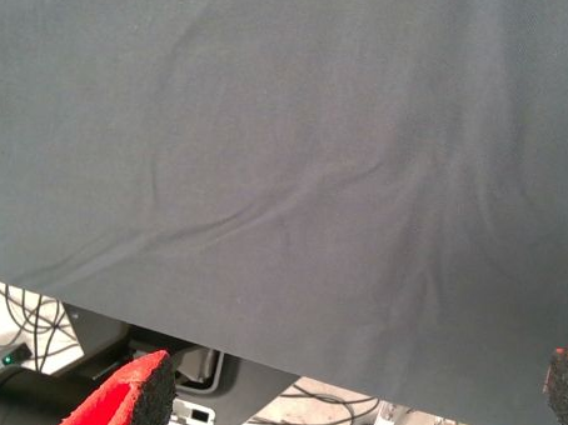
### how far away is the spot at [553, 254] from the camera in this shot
0.243 m.

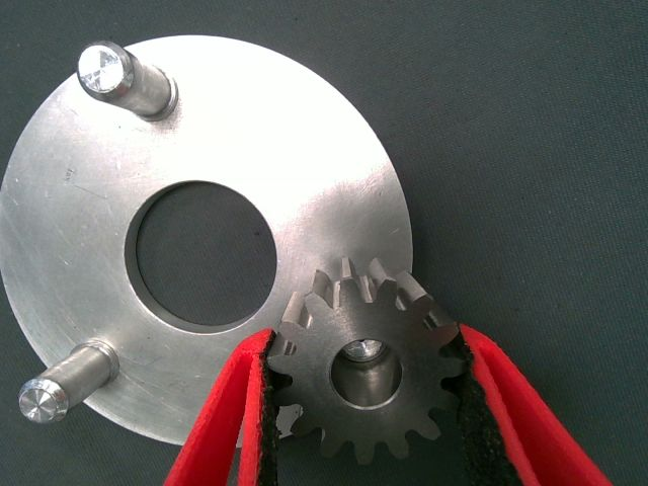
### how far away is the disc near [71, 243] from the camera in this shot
0.127 m.

